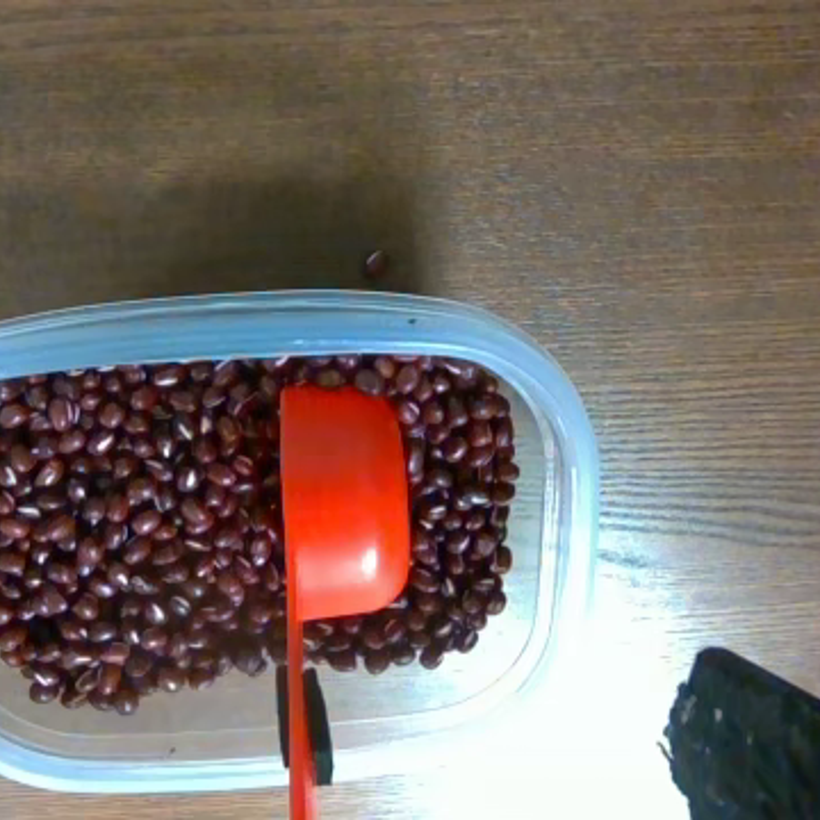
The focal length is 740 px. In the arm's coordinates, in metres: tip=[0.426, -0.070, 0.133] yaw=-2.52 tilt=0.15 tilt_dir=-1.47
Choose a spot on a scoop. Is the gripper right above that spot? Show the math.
Scoop: at (342, 452)
Going straight down, the gripper lands at: (308, 460)
Gap right in the picture: about 0.008 m
Gap up in the picture: about 0.001 m
Picture right, in the arm's axes = (cos(yaw), sin(yaw)) = (cos(-2.52), sin(-2.52)) = (-0.813, -0.582)
Picture up, in the arm's axes = (-sin(yaw), cos(yaw)) = (0.582, -0.813)
Move = gap right * picture right + gap up * picture up = 0.008 * (-0.813, -0.582) + 0.001 * (0.582, -0.813) = (-0.006, -0.005) m
Goal = tip + move = (0.426, -0.070) + (-0.006, -0.005) = (0.420, -0.075) m
Distance to move = sqrt((-0.006)^2 + (-0.005)^2) = 0.008 m
Lined up (within 0.02 m)? 0.008 < 0.02, so yes
